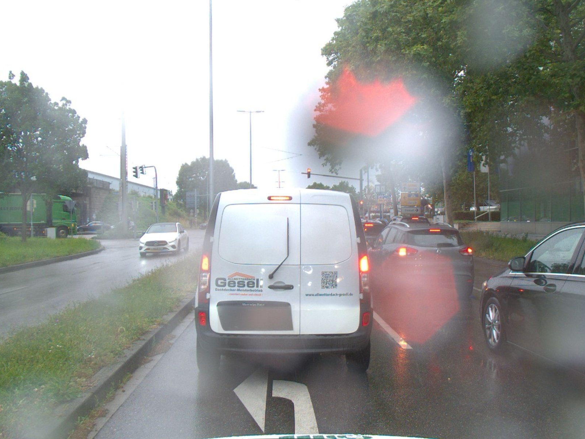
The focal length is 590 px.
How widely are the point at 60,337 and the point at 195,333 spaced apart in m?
1.72

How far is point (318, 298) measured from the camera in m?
5.42

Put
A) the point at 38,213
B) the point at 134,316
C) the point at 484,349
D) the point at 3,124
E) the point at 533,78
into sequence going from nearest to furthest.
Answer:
the point at 134,316 < the point at 484,349 < the point at 533,78 < the point at 3,124 < the point at 38,213

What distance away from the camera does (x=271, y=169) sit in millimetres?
5516

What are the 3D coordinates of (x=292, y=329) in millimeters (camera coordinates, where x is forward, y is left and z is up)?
(5463, 0, -968)

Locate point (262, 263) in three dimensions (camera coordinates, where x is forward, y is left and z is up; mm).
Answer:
(5465, 278, -387)

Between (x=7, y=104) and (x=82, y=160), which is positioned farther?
(x=82, y=160)

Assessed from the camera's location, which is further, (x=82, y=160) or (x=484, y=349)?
(x=82, y=160)

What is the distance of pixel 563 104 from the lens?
704 inches

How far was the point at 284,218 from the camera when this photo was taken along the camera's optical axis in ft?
18.1

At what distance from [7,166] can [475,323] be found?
3003 cm

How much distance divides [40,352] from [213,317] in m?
1.92

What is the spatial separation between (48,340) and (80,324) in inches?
52.8

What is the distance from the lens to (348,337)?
5441mm

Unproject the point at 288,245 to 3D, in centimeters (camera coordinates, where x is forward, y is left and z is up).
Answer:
(548, 4, -23)

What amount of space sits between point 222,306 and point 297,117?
71.3 inches

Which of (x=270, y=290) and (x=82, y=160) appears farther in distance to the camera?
(x=82, y=160)

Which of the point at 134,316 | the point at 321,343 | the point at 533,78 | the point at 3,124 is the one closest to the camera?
the point at 321,343

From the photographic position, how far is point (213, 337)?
5398 millimetres

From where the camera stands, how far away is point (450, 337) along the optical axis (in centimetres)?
1128

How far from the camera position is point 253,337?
5.41 metres

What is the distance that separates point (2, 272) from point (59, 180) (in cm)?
1165

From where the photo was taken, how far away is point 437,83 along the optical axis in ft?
60.3
